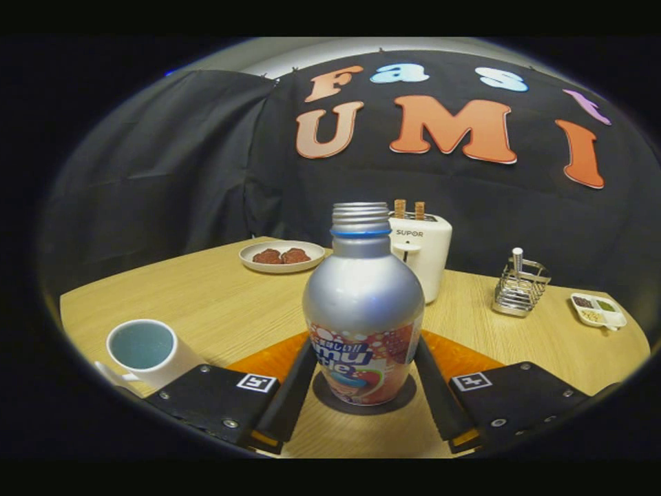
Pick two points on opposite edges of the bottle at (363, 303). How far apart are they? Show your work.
Physical size ≈ 6.2 cm
Edges: (303, 305), (424, 302)
Size in pixels = √((424 - 303)² + (305 - 302)²) = 121 px
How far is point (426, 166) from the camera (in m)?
0.66
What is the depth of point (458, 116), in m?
0.53
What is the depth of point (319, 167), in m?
0.84
